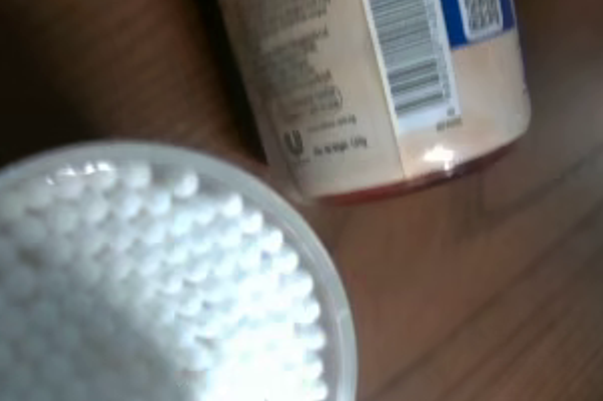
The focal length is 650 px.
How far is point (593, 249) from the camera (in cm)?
26.2
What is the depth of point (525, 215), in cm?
24.2
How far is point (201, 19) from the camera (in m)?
0.178
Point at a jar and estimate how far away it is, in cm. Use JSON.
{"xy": [365, 3], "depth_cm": 13.0}
